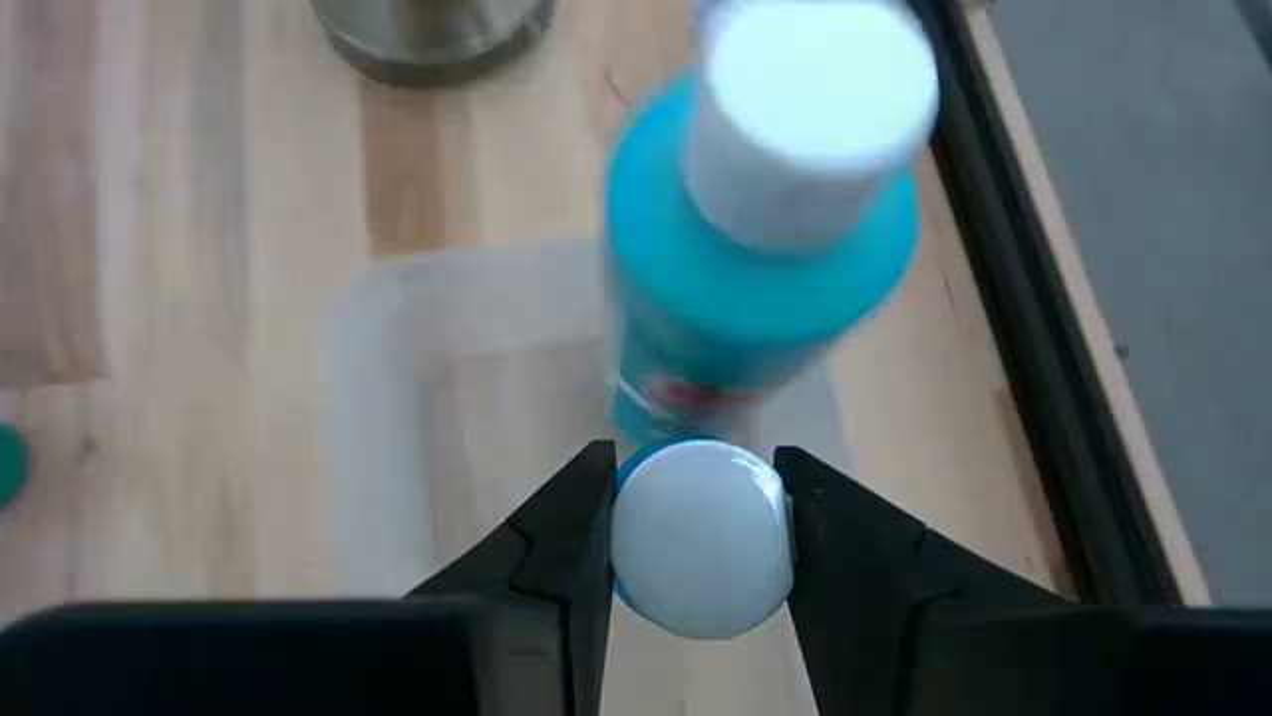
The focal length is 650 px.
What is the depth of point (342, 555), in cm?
21.1
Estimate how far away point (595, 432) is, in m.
0.226
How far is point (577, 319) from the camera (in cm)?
23.7
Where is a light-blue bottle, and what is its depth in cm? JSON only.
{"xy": [762, 201], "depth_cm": 7.8}
